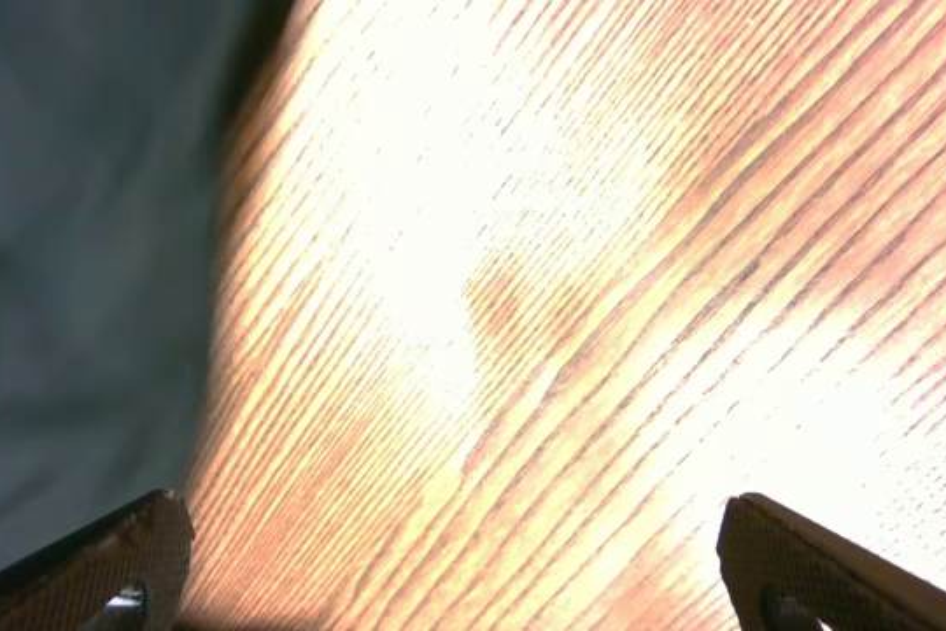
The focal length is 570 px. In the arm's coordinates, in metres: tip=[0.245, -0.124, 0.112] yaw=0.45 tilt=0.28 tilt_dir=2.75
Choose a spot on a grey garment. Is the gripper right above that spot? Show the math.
Grey garment: pixel (60, 102)
Spot straight below the gripper: (516, 335)
Gap right in the image ~ -0.190 m
Gap up in the image ~ 0.087 m
Image right, in the arm's axes = (cos(yaw), sin(yaw)) = (cos(0.45), sin(0.45)) = (0.900, 0.435)
Image up, in the arm's axes = (-sin(yaw), cos(yaw)) = (-0.435, 0.900)
Move = gap right * image right + gap up * image up = -0.190 * (0.900, 0.435) + 0.087 * (-0.435, 0.900) = (-0.209, -0.004) m
Goal = tip + move = (0.245, -0.124) + (-0.209, -0.004) = (0.036, -0.128) m
Length of the move = sqrt((-0.209)**2 + (-0.004)**2) = 0.209 m
Lined up (within 0.02 m)? 0.209 >= 0.02, so no
